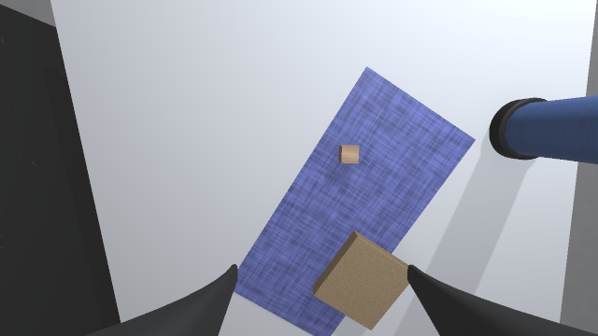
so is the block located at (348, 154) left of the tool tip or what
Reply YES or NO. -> NO
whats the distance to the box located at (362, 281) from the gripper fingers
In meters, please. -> Approx. 0.306 meters
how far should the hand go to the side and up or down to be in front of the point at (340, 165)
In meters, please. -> 0.052 meters to the right, 0.020 meters up
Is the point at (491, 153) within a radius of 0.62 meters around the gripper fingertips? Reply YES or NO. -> YES
